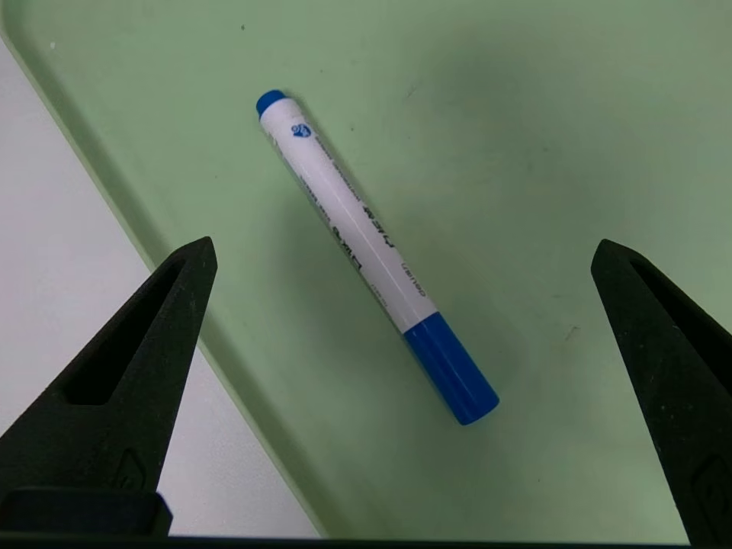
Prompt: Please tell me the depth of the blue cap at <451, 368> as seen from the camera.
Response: Estimated at 17.0cm.

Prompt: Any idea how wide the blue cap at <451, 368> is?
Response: Looks like 1.5cm.

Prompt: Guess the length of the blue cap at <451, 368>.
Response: It's about 3.8cm long.

